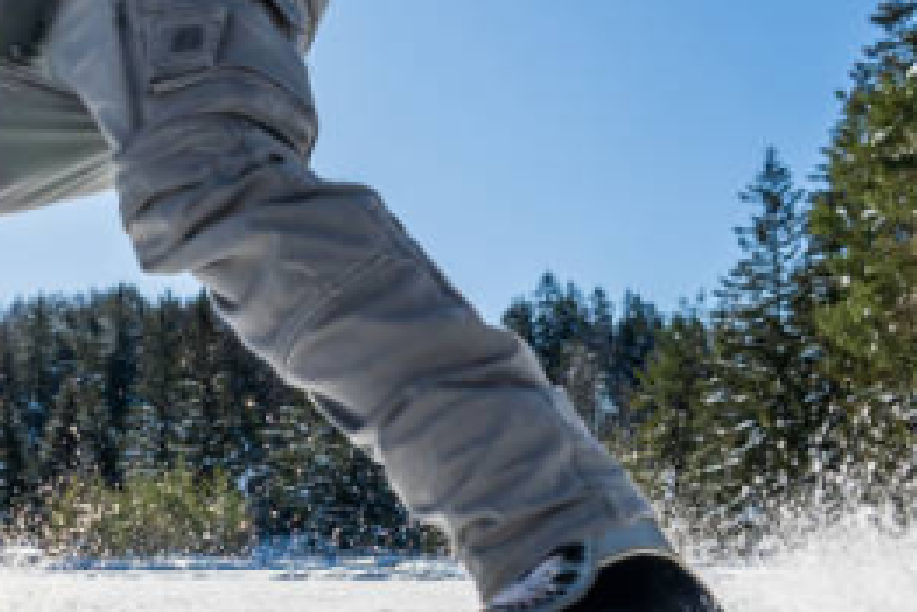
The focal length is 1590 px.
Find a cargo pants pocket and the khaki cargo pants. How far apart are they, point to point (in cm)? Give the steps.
Cargo pants pocket: at (215, 61), depth ≈ 120.3 cm
Khaki cargo pants: at (187, 197), depth ≈ 116.5 cm
Offset across the image ≈ 10.8 cm
Depth offset = 120.3 - 116.5 = 3.8 cm
Distance = √(offset across the image² + depth offset²) = √(10.8² + 3.8²) = 11.4 cm
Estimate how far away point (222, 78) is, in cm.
119.7
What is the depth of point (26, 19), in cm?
137.7
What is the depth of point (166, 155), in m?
1.178
